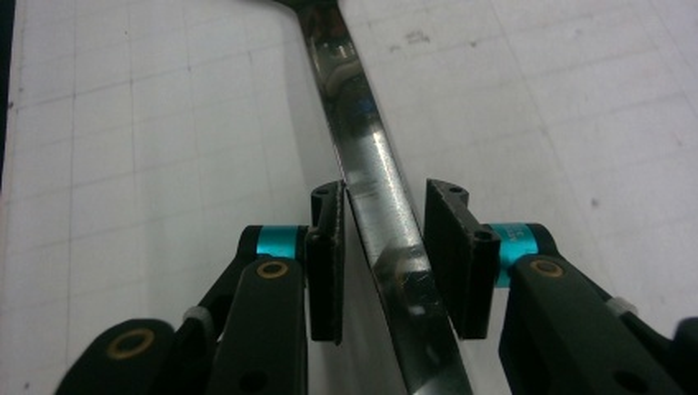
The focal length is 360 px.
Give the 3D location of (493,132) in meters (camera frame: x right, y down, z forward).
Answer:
(0.049, -0.022, 0.121)

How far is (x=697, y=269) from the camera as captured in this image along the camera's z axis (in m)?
0.10

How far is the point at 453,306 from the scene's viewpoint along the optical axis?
3.03 inches

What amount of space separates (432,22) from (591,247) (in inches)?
3.79

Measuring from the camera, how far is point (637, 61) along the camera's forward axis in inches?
4.88

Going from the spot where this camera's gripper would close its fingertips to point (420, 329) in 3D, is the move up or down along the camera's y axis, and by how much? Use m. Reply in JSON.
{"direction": "down", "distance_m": 0.023}

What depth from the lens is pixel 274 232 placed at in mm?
78

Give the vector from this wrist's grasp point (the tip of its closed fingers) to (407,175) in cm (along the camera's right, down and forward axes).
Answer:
(1.1, -1.4, 0.6)

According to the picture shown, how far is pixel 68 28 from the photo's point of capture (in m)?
0.15

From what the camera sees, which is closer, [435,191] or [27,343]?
[435,191]

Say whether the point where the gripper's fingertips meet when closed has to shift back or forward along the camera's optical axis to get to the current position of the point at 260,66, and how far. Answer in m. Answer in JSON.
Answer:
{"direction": "forward", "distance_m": 0.024}

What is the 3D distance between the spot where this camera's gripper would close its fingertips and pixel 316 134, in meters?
0.04

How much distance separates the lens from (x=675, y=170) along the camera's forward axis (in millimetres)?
112

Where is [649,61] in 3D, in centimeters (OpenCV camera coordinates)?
(10.4, -4.7, 12.3)

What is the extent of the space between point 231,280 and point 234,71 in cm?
9.4

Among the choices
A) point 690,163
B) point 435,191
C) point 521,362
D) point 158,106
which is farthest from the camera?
point 158,106

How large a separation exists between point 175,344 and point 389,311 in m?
0.05

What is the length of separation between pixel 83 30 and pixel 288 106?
0.10m

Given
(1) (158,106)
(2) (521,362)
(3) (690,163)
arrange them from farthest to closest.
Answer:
(1) (158,106), (3) (690,163), (2) (521,362)

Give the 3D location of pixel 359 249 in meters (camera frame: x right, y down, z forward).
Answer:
(0.003, 0.016, 0.107)

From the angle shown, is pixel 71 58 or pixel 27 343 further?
pixel 71 58

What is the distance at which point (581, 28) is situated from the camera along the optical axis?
129 mm

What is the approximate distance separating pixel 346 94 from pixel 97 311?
108mm

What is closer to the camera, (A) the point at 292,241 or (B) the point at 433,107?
(A) the point at 292,241

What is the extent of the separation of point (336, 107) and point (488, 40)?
0.06 meters

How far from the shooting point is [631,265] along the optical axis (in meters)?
0.10

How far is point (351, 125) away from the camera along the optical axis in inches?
4.43
